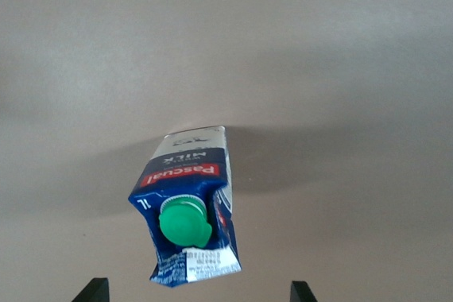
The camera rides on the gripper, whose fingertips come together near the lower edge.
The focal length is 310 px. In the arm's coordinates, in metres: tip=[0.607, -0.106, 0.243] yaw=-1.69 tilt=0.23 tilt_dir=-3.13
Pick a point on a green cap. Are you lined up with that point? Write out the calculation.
Green cap: pixel (186, 227)
Going straight down, the gripper lands at: (201, 252)
Error right in the picture ≈ -0.009 m
Error up in the picture ≈ 0.020 m
Picture right, in the arm's axes = (cos(yaw), sin(yaw)) = (cos(-1.69), sin(-1.69)) = (-0.119, -0.993)
Picture up, in the arm's axes = (-sin(yaw), cos(yaw)) = (0.993, -0.119)
Move = error right · picture right + error up · picture up = -0.009 · (-0.119, -0.993) + 0.020 · (0.993, -0.119) = (0.021, 0.007) m
New position = tip + move = (0.607, -0.106) + (0.021, 0.007) = (0.628, -0.099) m
Length of the move = √(0.021² + 0.007²) = 0.022 m
Lined up (within 0.02 m)? 0.022 ≥ 0.02, so no
